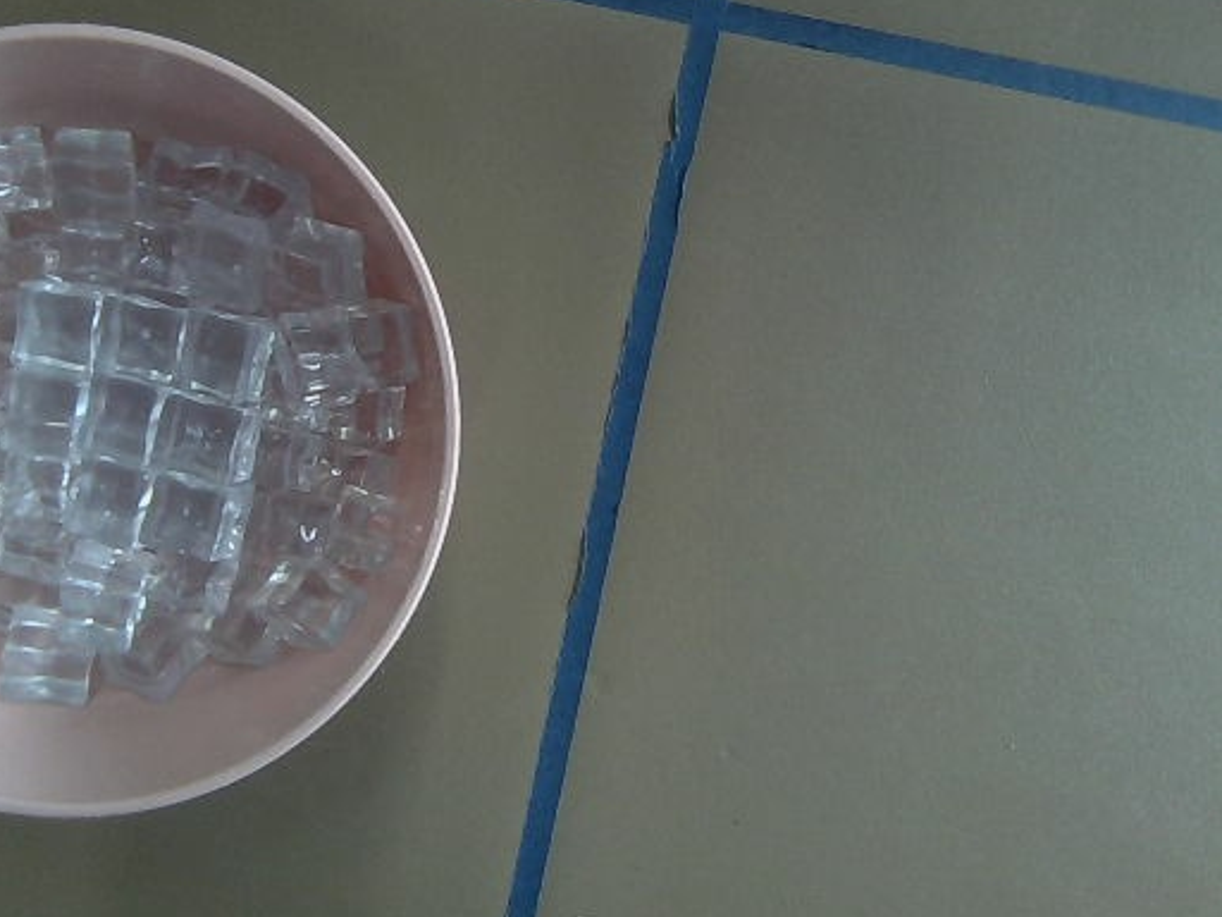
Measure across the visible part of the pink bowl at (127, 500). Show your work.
True size ≈ 19.9 cm
Edge pixels: (127, 32), (127, 810)
Size in pixels = 810 − 32 = 778 px
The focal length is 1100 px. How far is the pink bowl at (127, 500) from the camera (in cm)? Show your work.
Distance from the camera = focal length × true size ÷ size in pixels = 1100 × 19.9 ÷ 778 = 28.1 cm
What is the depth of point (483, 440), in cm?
37.3
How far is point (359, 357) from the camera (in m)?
0.320
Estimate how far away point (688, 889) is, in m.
0.376
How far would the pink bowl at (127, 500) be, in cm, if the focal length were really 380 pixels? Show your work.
Distance from the camera = focal length × true size ÷ size in pixels = 380 × 19.9 ÷ 778 = 9.7 cm
